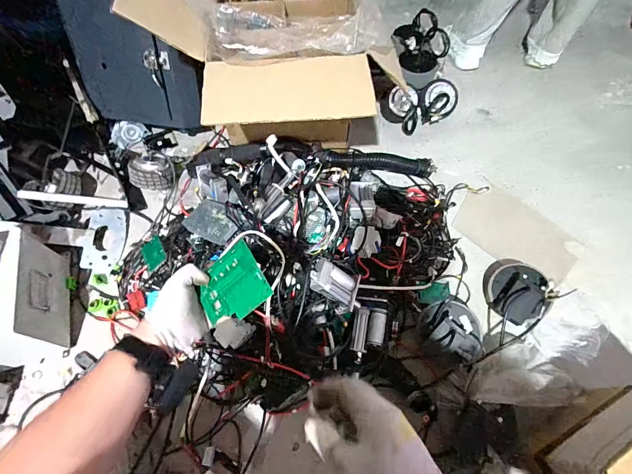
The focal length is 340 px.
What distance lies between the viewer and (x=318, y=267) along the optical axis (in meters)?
0.763

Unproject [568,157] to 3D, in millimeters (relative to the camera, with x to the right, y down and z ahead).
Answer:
(769, -242, 1033)

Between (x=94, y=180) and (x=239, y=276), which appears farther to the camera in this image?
(x=94, y=180)

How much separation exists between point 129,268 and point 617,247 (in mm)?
1304

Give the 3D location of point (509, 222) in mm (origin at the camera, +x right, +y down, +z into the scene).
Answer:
(568, -43, 998)

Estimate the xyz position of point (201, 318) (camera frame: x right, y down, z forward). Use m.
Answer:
(-0.162, 0.116, 0.481)

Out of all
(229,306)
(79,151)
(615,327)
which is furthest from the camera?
(79,151)

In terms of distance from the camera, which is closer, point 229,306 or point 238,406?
point 229,306

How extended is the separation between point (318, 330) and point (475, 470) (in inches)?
16.03

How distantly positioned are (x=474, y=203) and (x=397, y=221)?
0.317 m

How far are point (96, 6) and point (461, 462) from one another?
149.7 centimetres

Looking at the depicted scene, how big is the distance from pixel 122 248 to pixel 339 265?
62.4 cm

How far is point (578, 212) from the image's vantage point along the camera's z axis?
937 millimetres

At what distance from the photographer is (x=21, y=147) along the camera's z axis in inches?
37.25

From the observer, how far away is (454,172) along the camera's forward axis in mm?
1068

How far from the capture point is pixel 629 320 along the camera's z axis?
0.847m

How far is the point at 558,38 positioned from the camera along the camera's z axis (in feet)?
3.803

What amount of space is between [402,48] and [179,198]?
2.859 feet

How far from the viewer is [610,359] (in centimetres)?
78.7

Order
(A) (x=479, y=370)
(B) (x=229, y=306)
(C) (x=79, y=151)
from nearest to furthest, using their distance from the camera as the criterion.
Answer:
(B) (x=229, y=306)
(A) (x=479, y=370)
(C) (x=79, y=151)

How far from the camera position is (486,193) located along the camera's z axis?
1.023 metres

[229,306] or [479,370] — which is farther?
[479,370]

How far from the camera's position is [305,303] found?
0.767 meters
